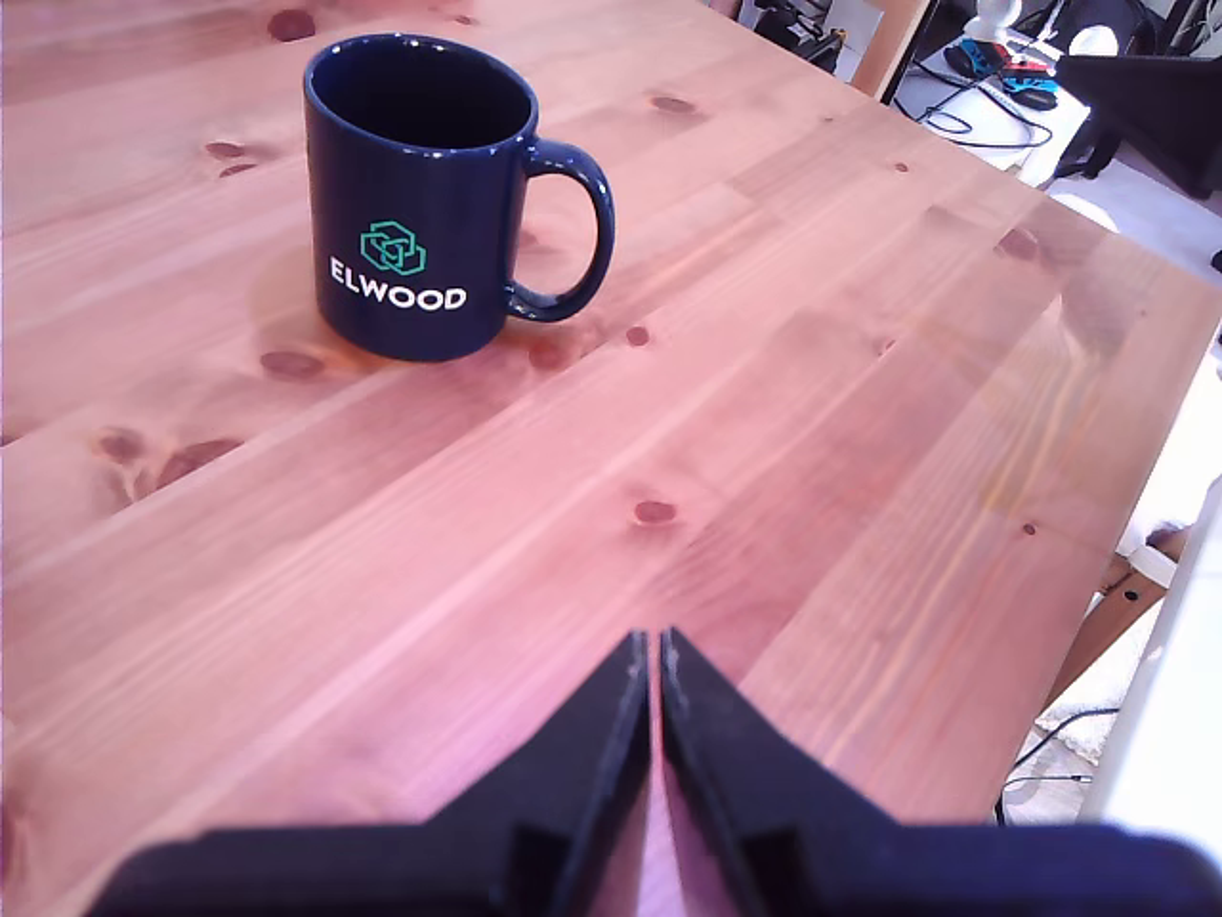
width of the coffee cup at (424, 201) (cm)? A rough figure will do.
Answer:
About 11 centimetres.
How far away does the coffee cup at (424, 201) sit from the point where this was shot (cm)? A rough figure will do.
Answer:
About 30 centimetres.
